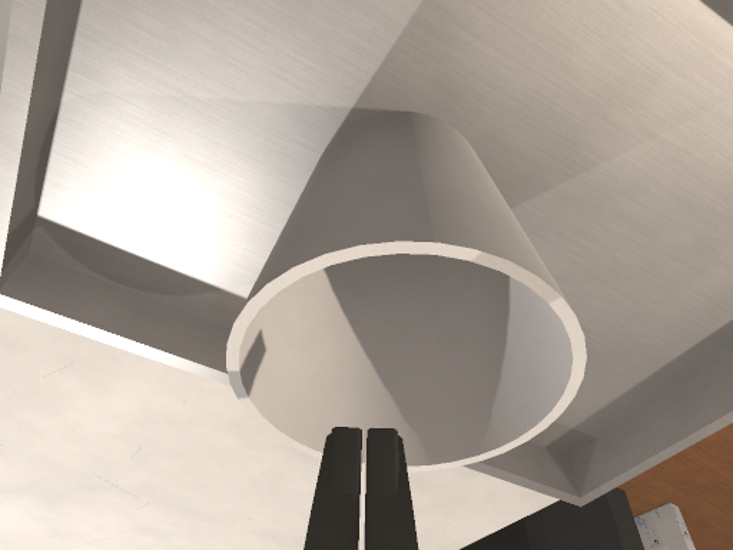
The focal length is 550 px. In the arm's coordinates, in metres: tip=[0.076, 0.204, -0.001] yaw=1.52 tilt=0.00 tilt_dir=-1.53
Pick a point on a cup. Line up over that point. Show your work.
Cup: at (405, 314)
Going straight down, the gripper lands at: (372, 194)
Gap right in the picture ≈ 0.013 m
Gap up in the picture ≈ -0.031 m
Picture right, in the arm's axes = (cos(yaw), sin(yaw)) = (cos(1.52), sin(1.52)) = (0.051, 0.999)
Picture up, in the arm's axes = (-sin(yaw), cos(yaw)) = (-0.999, 0.051)
Move = gap right * picture right + gap up * picture up = 0.013 * (0.051, 0.999) + (-0.031) * (-0.999, 0.051) = (0.032, 0.011) m
Goal = tip + move = (0.076, 0.204) + (0.032, 0.011) = (0.108, 0.215) m
Distance to move = sqrt(0.032^2 + 0.011^2) = 0.034 m
Lined up before moving (within 0.02 m)? 0.034 >= 0.02, so no
